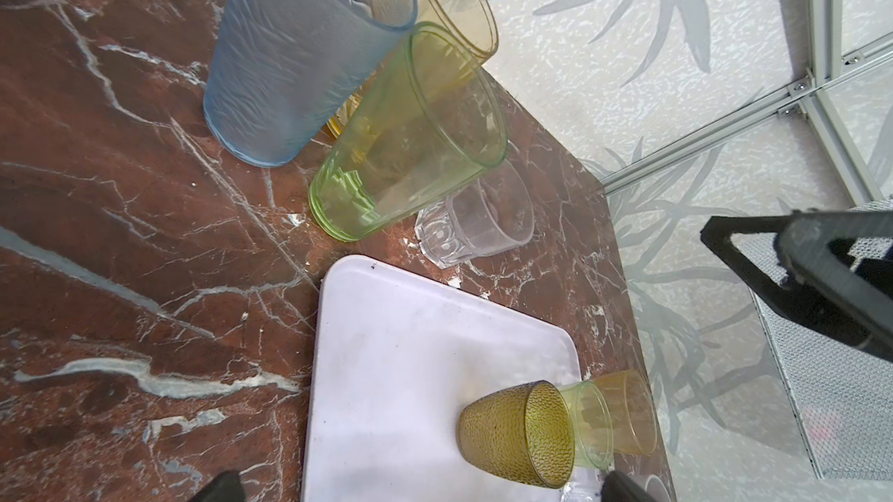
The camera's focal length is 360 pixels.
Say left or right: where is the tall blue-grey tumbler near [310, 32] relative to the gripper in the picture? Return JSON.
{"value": "left"}
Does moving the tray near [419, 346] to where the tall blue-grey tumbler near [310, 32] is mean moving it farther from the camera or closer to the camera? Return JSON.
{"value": "closer"}
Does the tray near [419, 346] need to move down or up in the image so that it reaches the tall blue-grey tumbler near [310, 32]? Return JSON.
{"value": "up"}
